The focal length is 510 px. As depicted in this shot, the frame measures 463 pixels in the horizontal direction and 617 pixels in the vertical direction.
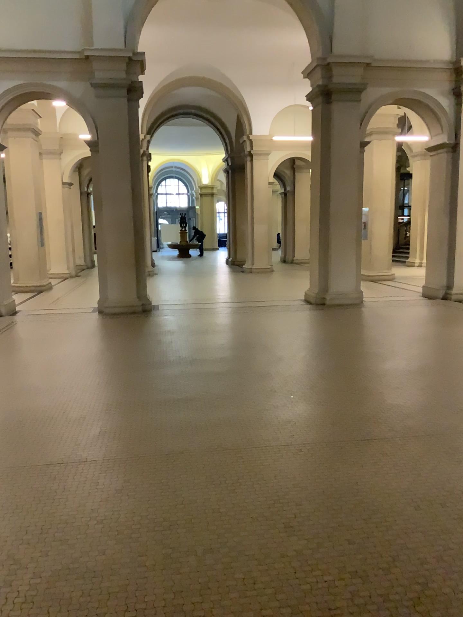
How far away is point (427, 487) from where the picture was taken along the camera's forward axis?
3021 millimetres

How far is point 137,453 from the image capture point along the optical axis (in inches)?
139

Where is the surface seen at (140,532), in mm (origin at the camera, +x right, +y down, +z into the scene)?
(-462, 1179, 2611)

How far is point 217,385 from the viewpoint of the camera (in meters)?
4.88

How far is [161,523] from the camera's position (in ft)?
8.84

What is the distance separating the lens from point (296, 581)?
2256 mm

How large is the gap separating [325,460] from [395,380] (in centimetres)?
177

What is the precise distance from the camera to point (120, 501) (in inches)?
114

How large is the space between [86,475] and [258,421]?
4.64 ft

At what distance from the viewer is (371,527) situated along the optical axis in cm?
262

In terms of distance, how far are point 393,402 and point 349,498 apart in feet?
5.44

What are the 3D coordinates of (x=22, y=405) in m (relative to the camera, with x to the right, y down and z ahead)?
(-1.82, 0.90, 4.45)

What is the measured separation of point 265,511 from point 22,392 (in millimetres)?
2888

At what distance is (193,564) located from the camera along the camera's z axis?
2.37m

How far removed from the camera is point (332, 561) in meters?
2.38

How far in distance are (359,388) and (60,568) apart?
313 centimetres

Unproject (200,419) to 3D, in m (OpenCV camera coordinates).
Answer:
(-0.25, 0.95, 4.13)
